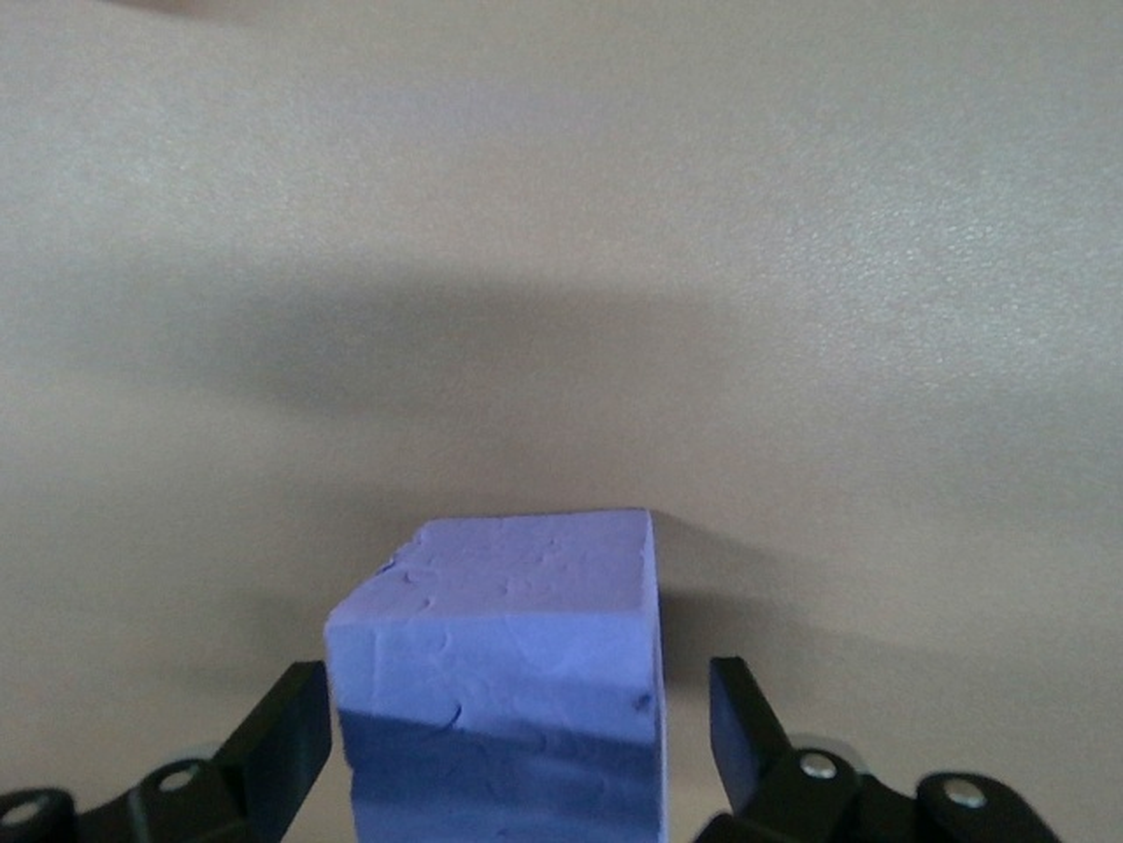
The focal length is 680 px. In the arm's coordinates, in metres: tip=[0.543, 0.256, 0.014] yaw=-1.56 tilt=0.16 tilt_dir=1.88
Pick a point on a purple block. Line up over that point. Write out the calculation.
Purple block: at (497, 659)
Going straight down, the gripper lands at: (520, 671)
Error right in the image ≈ 0.005 m (measured in the arm's xy plane; from this camera angle, the point appears left of the landing spot)
Error up in the image ≈ 0.026 m
Image right, in the arm's axes = (cos(yaw), sin(yaw)) = (cos(-1.56), sin(-1.56)) = (0.011, -1.000)
Image up, in the arm's axes = (-sin(yaw), cos(yaw)) = (1.000, 0.011)
Move = error right × image right + error up × image up = 0.005 × (0.011, -1.000) + 0.026 × (1.000, 0.011) = (0.026, -0.005) m
Goal = tip + move = (0.543, 0.256) + (0.026, -0.005) = (0.569, 0.251) m
Length of the move = √(0.026² + (-0.005)²) = 0.026 m
Lined up before the move (within 0.02 m)? 0.026 ≥ 0.02, so no
